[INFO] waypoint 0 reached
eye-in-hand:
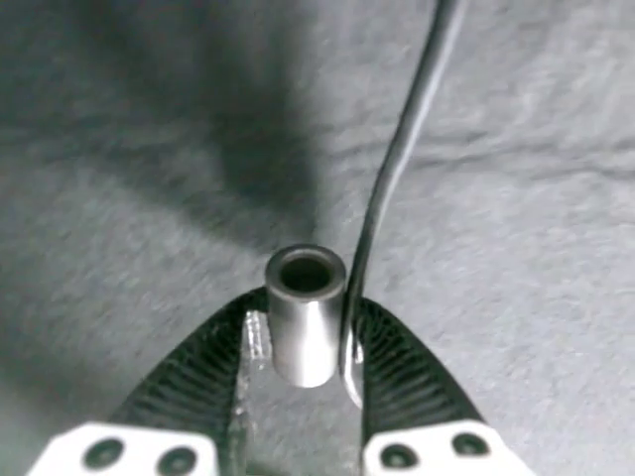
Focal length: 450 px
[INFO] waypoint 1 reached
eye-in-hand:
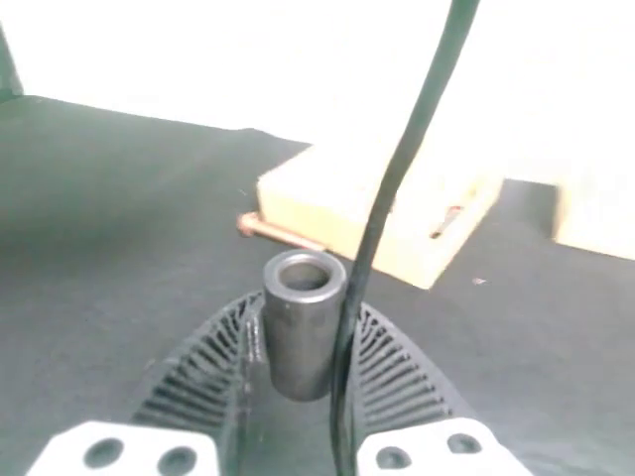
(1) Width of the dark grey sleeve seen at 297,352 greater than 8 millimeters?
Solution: Yes
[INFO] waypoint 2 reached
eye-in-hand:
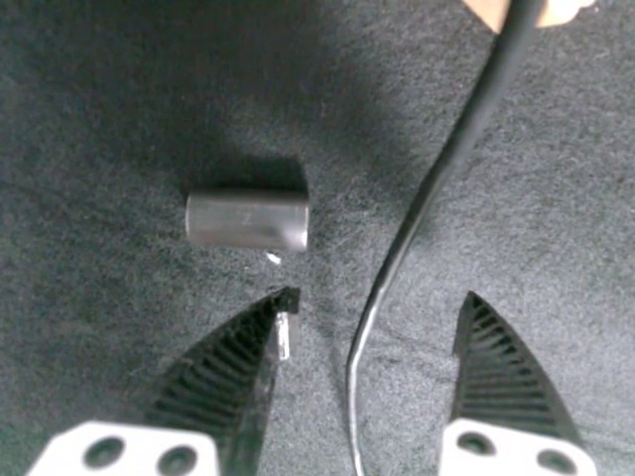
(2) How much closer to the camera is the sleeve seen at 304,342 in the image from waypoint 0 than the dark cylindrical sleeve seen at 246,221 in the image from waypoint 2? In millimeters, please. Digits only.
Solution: 39
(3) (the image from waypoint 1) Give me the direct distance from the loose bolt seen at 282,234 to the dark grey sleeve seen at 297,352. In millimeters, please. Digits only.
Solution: 249
